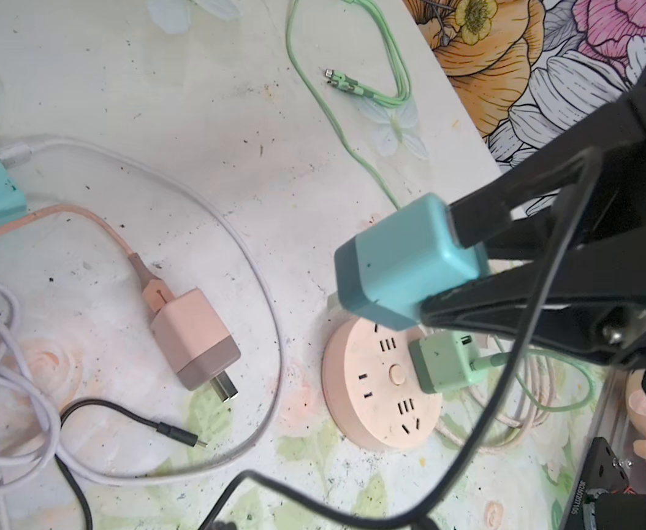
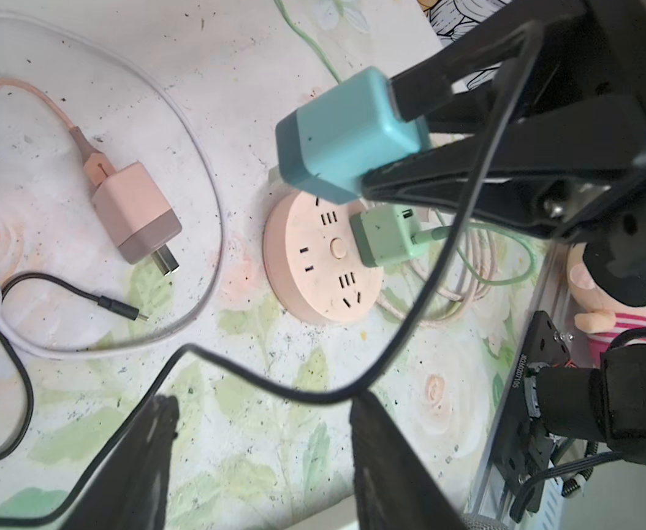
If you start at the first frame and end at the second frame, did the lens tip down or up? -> Down.
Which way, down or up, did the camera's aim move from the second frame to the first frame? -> Up.
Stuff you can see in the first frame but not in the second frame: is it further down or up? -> Up.
